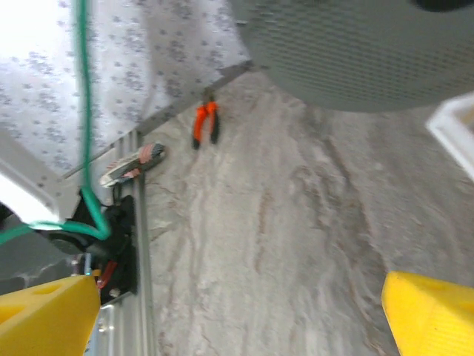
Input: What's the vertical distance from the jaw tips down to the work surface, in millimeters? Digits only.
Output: 256
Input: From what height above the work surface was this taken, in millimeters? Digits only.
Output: 343
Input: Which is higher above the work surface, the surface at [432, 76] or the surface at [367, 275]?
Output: surface at [432, 76]
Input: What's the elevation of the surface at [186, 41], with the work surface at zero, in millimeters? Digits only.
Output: 100
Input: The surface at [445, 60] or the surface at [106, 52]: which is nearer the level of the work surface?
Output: surface at [106, 52]
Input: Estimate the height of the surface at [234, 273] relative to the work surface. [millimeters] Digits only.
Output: 0
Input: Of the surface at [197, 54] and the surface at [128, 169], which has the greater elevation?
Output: surface at [197, 54]
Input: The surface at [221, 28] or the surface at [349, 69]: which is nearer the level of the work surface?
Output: surface at [221, 28]
